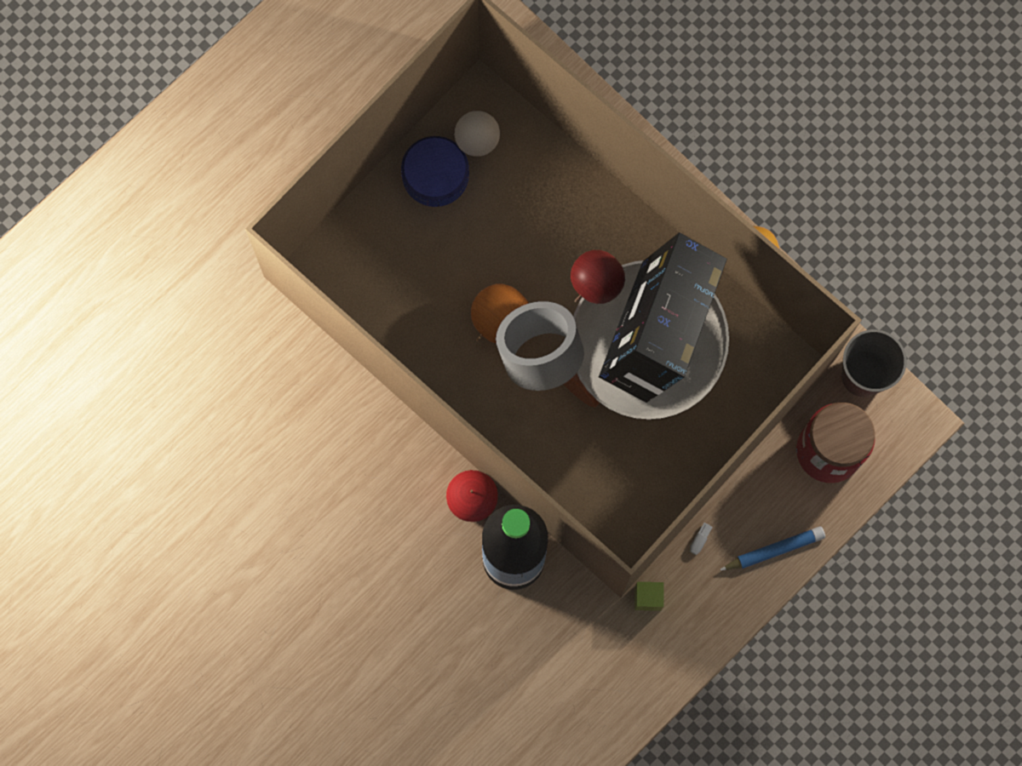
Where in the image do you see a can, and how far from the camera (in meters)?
(434,171), 2.821 meters

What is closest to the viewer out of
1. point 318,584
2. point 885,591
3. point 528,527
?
point 528,527

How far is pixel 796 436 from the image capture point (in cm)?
279.2

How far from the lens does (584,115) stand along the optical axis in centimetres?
274.4

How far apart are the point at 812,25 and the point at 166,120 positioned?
1.207 meters

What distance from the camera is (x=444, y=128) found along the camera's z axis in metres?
2.869

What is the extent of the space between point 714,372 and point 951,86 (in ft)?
3.708

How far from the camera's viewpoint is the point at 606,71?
359.4 cm

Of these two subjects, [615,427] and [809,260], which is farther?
[809,260]

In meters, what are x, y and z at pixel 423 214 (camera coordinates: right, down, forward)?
(-0.110, -0.214, 2.845)

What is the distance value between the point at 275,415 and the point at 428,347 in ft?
0.683

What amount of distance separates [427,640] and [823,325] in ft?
2.007

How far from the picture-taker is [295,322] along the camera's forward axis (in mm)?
2817

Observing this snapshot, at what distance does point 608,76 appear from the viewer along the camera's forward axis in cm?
359.2

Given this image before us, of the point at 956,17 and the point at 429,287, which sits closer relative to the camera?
the point at 429,287

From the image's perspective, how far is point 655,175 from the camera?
2.726m

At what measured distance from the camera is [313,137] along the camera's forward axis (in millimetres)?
2869

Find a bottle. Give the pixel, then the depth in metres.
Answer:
[514,546], 2.525 metres

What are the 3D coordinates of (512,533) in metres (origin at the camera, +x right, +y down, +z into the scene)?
(0.001, 0.164, 2.460)
